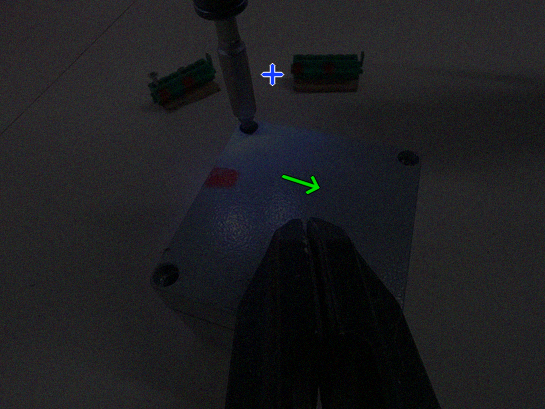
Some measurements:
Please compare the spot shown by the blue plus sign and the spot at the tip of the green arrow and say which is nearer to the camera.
spot at the tip of the green arrow
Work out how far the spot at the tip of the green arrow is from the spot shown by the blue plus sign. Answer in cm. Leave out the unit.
15.7
